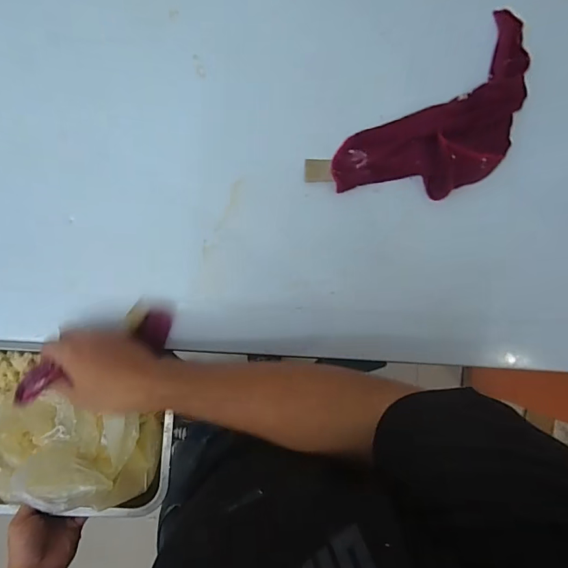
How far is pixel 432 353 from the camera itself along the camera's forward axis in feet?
1.492

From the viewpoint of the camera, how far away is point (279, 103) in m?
0.489

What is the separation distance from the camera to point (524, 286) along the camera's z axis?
66.5 cm

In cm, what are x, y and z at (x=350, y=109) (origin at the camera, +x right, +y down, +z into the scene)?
(7.8, -20.4, 49.3)

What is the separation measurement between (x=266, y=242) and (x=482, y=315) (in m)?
0.257

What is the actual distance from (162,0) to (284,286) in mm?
362

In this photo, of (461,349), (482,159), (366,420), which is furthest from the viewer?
(482,159)

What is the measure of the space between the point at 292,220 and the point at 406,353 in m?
0.204

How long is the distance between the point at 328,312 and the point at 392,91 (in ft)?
0.880

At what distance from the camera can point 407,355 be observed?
0.466 metres

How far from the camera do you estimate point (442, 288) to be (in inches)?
18.11

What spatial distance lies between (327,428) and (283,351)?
17.7 cm

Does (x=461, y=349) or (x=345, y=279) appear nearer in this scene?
(x=461, y=349)

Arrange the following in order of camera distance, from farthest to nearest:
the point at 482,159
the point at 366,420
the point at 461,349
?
the point at 482,159 > the point at 461,349 > the point at 366,420

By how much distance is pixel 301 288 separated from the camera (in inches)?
19.96

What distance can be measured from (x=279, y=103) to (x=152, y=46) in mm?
164

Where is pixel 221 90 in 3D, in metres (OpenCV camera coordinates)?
(-0.074, -0.227, 0.487)

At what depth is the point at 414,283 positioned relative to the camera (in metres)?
0.468

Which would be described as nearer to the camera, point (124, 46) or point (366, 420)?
point (366, 420)

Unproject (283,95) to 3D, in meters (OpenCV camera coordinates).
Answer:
(-0.001, -0.220, 0.489)

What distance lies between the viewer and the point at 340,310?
1.629ft

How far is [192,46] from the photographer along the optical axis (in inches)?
19.06
